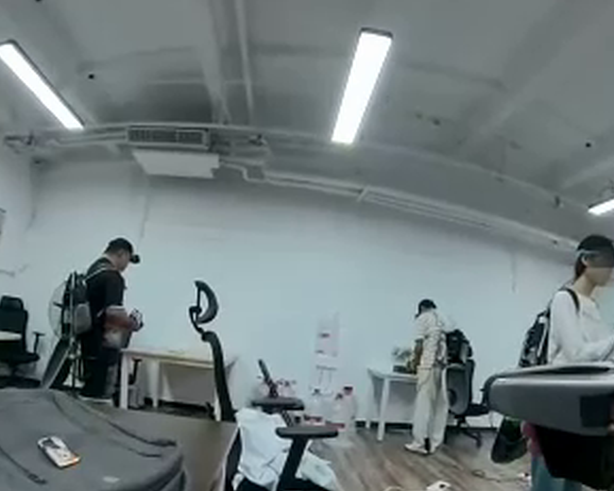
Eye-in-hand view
**Point (113, 181) to point (151, 394), how far, in meters? Tell me briefly.**
Looks like 2.71 meters.

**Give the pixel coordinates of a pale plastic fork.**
I can't answer that: there isn't a pale plastic fork in the photo.

**Taking depth into account, what's the distance between point (485, 281) and the bag at (39, 453), in meters? Tell me briefly.**
About 4.54 meters, straight-line.

**Looking at this photo, what's the depth of point (3, 347), in meters? Tell me briefly.**
Estimated at 2.70 meters.

